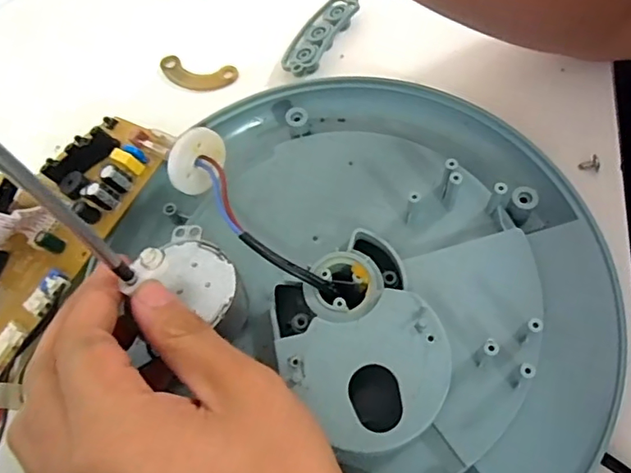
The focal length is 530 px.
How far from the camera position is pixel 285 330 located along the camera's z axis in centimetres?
25.0

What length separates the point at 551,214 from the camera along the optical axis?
26.6 centimetres

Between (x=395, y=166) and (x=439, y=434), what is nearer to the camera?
(x=439, y=434)

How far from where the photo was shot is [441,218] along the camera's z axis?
0.849 ft

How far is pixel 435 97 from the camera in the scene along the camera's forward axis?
0.287 metres

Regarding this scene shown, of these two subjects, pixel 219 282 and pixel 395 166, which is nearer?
pixel 219 282

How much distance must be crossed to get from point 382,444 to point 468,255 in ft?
0.305

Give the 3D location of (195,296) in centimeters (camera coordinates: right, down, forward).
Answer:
(-5.1, 2.5, 22.8)

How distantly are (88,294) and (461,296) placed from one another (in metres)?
0.155

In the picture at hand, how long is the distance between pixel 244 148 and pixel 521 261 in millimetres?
157

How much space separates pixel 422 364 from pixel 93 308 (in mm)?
129

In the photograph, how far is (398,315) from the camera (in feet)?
0.743

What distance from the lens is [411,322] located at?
22.4 centimetres

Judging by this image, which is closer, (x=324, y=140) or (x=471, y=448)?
(x=471, y=448)

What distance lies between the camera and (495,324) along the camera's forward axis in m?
0.232

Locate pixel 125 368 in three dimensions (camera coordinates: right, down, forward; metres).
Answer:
(-0.062, 0.043, 0.177)

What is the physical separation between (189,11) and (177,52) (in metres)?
0.030

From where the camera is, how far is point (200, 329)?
202 millimetres

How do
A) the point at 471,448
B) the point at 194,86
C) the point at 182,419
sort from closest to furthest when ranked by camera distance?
the point at 182,419 < the point at 471,448 < the point at 194,86

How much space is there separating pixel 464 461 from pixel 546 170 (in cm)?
14.5

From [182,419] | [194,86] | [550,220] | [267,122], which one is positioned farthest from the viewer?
[194,86]

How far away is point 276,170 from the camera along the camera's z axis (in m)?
0.279

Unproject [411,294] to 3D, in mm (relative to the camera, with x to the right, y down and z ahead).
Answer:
(42, 25, 230)
